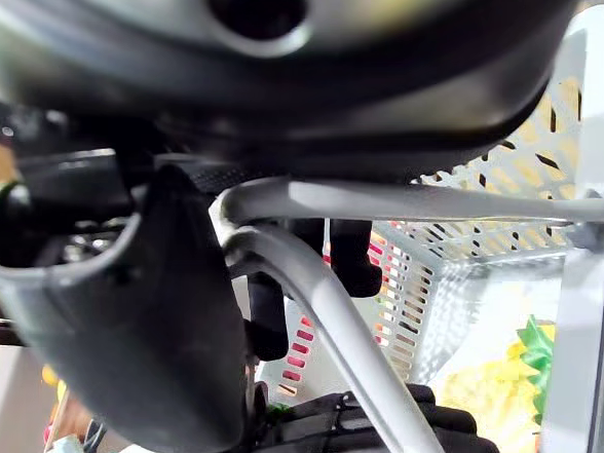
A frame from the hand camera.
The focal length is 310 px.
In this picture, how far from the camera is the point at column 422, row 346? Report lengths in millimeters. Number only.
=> 373
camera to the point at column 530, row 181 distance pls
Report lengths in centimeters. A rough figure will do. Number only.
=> 29
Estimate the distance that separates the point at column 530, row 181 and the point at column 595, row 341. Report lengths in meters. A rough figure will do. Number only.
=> 0.20
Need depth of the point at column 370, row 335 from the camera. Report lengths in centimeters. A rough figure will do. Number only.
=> 7
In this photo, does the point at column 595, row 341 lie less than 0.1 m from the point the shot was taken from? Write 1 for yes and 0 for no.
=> 0
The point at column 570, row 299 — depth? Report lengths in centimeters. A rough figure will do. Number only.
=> 13
